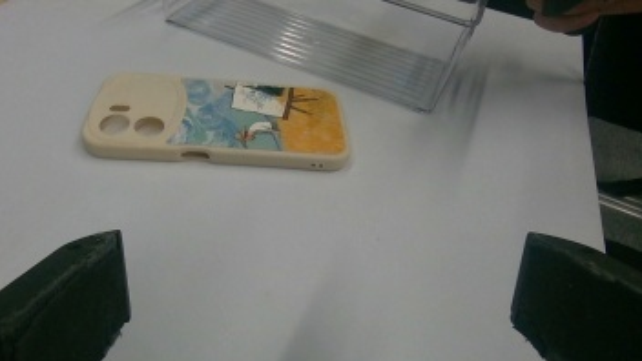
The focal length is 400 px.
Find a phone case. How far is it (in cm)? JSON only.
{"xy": [165, 117], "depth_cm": 26.2}
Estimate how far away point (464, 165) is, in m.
0.28
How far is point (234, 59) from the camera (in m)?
0.33
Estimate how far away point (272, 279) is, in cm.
20.8
